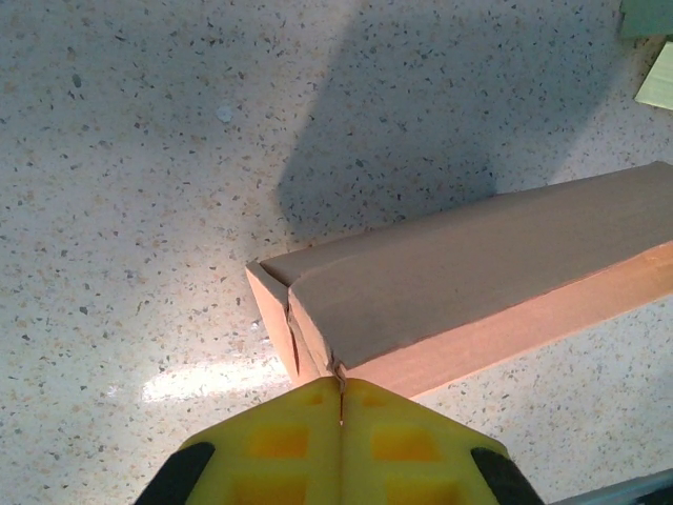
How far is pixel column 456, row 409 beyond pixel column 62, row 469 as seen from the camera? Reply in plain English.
Estimated 2.3 in.
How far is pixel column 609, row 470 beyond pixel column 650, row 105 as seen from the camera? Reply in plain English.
Estimated 2.0 in.
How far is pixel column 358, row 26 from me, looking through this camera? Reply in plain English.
8.1 in or so.
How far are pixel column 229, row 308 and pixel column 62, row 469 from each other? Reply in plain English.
Roughly 4.6 in.
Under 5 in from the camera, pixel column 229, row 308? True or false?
False.
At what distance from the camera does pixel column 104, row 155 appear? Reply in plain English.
7.4 in.
